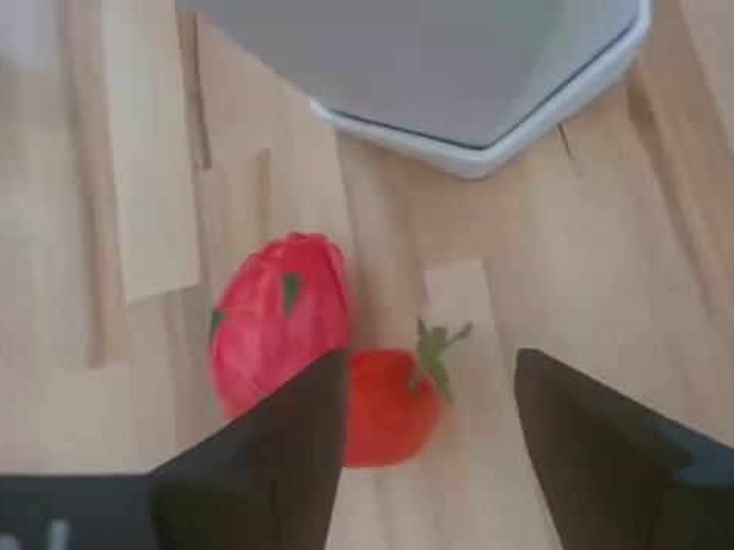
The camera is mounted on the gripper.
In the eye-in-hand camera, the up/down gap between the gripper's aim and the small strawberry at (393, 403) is 3.5 cm down.
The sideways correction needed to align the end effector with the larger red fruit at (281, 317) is 4.5 cm left.
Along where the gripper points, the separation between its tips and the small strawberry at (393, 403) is 3.6 cm.
